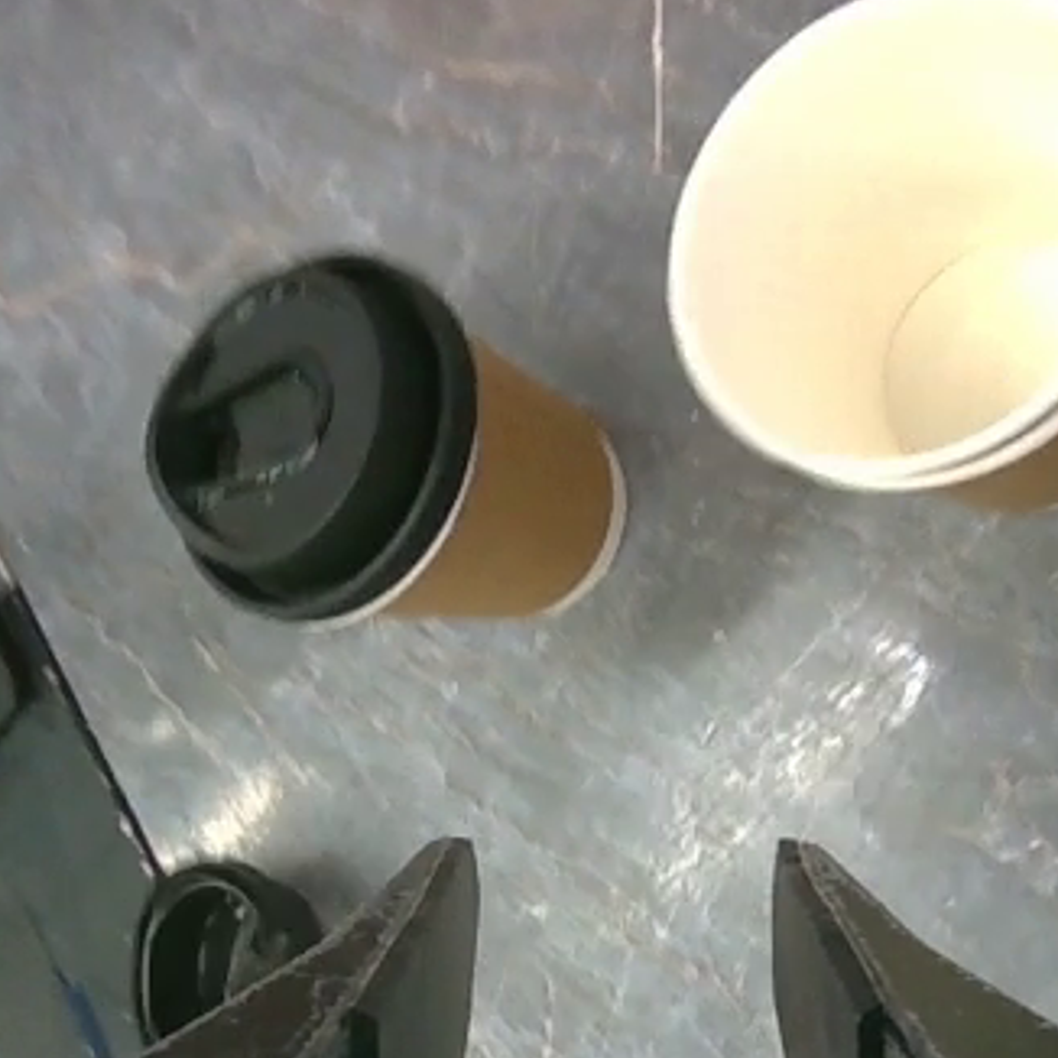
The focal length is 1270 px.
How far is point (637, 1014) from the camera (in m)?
0.353
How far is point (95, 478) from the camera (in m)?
0.488
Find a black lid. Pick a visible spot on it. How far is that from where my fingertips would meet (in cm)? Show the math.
Where the fingertips would meet: pixel (623, 875), depth ~ 14.9 cm
Black lid: pixel (309, 426), depth ~ 28.3 cm
Ahead = object depth - fingertip depth = 28.3 - 14.9 = 13.4 cm
Right of the fingertips ~ -7.2 cm
Down from the fingertips ~ -8.1 cm
Total distance = sqrt(ahead**2 + right**2 + down**2) = sqrt(13.4**2 + (-7.2)**2 + (-8.1)**2) = 17.2 cm
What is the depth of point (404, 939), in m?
0.111
